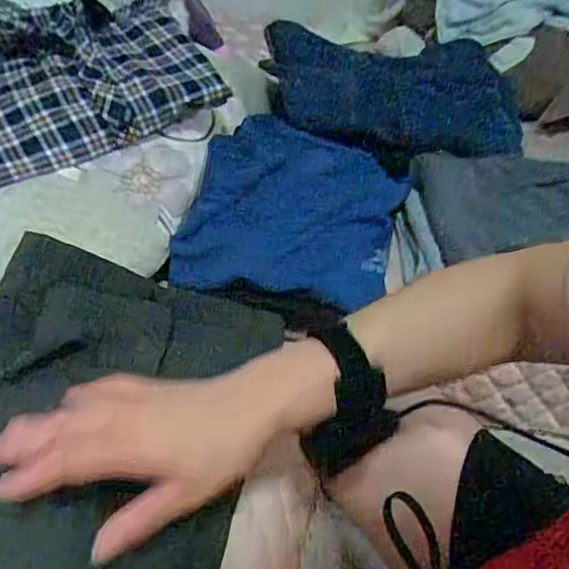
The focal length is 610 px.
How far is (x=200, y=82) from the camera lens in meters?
0.680

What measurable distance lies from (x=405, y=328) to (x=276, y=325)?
239mm

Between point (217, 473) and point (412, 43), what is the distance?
3.421 feet

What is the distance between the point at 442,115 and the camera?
871 millimetres

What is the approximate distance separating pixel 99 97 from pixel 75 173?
0.290 feet

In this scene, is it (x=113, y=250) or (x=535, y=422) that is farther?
(x=535, y=422)

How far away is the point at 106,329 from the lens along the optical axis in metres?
0.540

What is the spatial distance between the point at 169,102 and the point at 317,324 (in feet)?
0.959

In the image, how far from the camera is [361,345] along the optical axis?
15.30 inches

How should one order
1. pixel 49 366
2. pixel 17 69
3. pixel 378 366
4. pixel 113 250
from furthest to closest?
pixel 17 69
pixel 113 250
pixel 49 366
pixel 378 366

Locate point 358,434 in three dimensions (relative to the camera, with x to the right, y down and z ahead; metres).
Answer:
(0.052, 0.104, 0.422)

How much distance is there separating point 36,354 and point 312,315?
0.265m

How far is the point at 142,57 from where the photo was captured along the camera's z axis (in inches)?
27.85

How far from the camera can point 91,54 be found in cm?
68.2

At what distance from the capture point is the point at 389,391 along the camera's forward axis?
0.412 metres

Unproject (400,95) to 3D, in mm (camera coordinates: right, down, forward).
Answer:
(160, -263, 840)

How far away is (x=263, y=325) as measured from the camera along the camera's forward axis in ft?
2.021

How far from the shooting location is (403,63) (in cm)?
83.3

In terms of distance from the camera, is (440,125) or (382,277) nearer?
(382,277)

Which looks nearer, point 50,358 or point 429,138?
point 50,358

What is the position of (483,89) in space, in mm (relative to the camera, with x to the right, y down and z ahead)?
(295, -289, 897)

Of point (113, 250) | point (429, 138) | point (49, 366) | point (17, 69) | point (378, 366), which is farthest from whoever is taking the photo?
point (429, 138)

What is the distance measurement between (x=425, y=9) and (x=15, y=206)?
948mm
